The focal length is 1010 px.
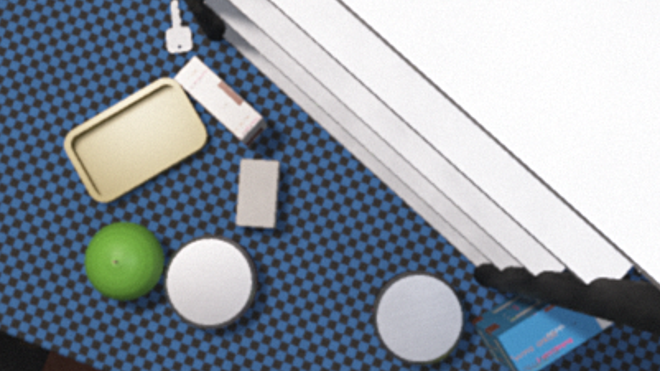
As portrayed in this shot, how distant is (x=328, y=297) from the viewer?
3.136 feet

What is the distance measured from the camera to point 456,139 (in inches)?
21.02

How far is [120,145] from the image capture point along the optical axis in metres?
0.963

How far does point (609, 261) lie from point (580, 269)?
0.016 meters

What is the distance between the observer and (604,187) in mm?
393

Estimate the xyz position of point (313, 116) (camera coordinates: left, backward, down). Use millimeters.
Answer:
(16, -955, -66)

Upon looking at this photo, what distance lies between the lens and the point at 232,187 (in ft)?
3.158

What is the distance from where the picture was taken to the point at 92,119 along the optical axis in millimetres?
949

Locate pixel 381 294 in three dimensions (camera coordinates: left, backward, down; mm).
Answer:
(-46, -923, 99)

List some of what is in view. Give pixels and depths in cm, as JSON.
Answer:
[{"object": "can", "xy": [211, 281], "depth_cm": 92.3}, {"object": "box", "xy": [221, 101], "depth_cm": 89.9}]

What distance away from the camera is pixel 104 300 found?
3.140 ft

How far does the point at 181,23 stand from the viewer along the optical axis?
0.972 metres
